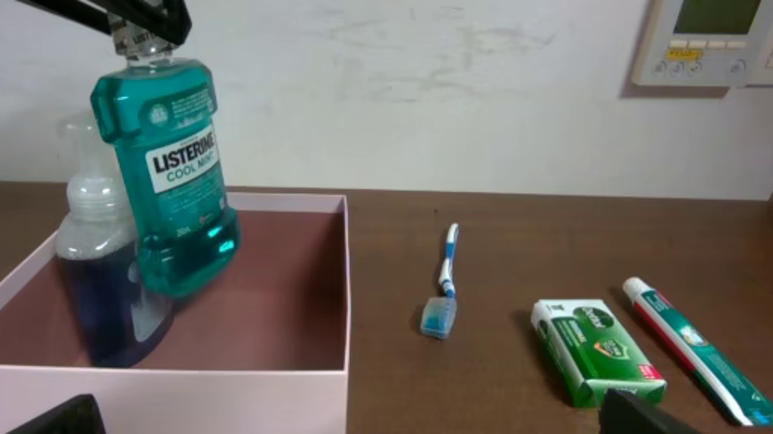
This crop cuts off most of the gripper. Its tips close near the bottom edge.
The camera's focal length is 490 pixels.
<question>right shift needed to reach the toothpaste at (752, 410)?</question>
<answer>Yep.</answer>
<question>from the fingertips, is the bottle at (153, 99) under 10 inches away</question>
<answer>Yep.</answer>
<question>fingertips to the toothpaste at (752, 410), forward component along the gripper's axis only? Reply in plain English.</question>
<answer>Looking down the gripper's axis, the fingertips are behind the toothpaste at (752, 410) by 16.6 centimeters.</answer>
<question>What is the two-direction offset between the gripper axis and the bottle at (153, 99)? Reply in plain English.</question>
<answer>The in-plane displacement from the gripper axis to the bottle at (153, 99) amounts to 9.4 centimeters left and 3.5 centimeters up.</answer>
